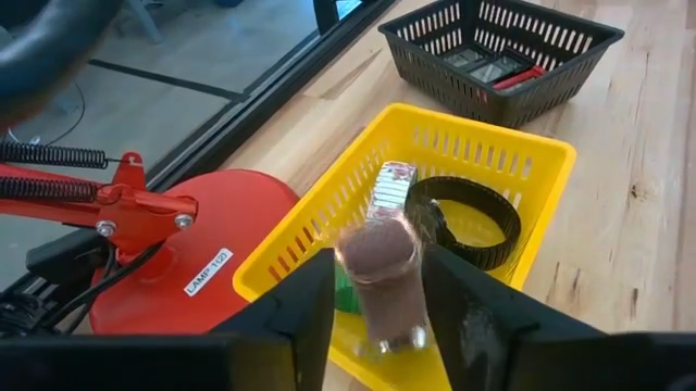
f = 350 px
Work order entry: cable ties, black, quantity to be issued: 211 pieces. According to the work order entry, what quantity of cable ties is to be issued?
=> The quantity to be issued is 211 pieces.
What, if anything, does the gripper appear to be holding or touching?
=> The gripper appears to be holding a blurry, brownish-pink object between its dark fingers.
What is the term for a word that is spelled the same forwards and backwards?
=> A palindrome
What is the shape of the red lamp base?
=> Round and flat, like a disc
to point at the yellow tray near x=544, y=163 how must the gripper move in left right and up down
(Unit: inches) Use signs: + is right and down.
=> +3.7, -0.3
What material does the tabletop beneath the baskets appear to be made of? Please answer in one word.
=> Wood
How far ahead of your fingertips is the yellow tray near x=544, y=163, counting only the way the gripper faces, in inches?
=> 3.5
